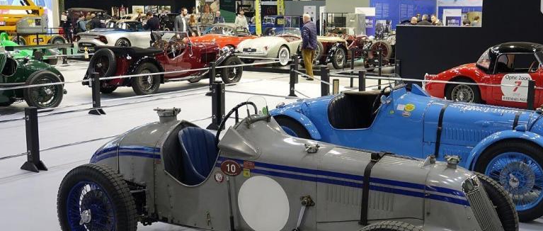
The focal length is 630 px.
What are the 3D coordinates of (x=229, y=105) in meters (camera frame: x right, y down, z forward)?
(-0.78, -0.19, 11.72)

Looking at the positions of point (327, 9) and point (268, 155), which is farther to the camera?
point (327, 9)

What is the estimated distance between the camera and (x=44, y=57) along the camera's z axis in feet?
56.3

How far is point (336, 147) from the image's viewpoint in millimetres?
4124

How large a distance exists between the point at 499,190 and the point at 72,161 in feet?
17.0

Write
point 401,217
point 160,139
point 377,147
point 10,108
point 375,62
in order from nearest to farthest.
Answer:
point 401,217 → point 160,139 → point 377,147 → point 10,108 → point 375,62

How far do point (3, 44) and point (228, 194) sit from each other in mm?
13565

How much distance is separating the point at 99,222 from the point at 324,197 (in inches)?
67.2

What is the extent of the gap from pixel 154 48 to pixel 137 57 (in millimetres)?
616

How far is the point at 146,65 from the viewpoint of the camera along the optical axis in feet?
43.0

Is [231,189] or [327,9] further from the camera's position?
[327,9]

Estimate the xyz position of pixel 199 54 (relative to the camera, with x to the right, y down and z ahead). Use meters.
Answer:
(-1.60, -1.36, 14.30)

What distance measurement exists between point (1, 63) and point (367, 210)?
8789 mm

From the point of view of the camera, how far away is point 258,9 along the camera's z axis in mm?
26132

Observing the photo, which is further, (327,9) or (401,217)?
(327,9)

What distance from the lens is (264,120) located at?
4395mm

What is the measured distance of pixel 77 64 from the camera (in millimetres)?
20475

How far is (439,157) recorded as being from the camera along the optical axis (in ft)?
20.2

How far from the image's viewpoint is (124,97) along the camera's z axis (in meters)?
13.0

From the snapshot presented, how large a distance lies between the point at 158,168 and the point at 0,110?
8.16m

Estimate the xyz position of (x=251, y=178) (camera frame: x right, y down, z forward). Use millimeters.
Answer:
(-128, 410, 4132)

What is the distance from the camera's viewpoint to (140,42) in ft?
66.0

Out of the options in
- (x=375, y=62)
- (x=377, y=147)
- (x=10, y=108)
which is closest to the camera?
(x=377, y=147)
